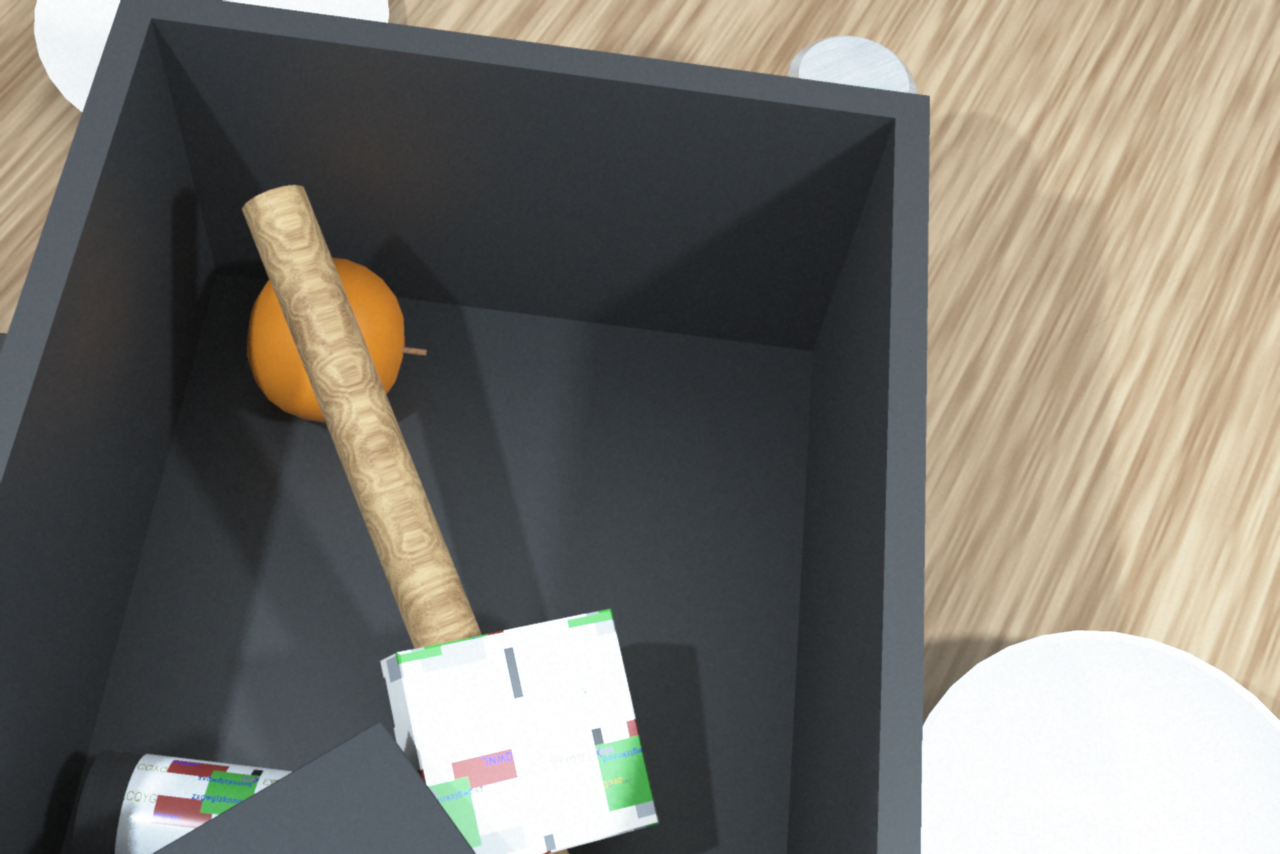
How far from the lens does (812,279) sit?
687 mm

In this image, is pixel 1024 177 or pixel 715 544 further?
pixel 1024 177

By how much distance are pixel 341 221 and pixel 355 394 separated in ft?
0.409

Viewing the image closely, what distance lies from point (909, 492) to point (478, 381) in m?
0.256

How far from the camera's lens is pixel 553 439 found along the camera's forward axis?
70.4cm

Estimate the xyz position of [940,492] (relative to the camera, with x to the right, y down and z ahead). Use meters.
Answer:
(0.133, 0.029, 0.712)

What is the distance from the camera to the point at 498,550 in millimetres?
677

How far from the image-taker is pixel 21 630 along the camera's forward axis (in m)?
0.527

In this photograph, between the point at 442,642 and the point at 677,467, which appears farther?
the point at 677,467

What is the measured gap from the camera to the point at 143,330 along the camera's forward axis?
62.4cm

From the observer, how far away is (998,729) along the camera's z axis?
635 mm

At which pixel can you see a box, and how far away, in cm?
[525, 734], 56.5 cm

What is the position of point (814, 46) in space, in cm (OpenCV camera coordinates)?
(7.1, -15.5, 65.2)

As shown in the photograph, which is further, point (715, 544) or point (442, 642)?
point (715, 544)

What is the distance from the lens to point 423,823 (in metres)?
0.518

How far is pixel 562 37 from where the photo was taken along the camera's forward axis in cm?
81.7

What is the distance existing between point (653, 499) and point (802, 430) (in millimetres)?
77

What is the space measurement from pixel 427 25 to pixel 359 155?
19.6cm
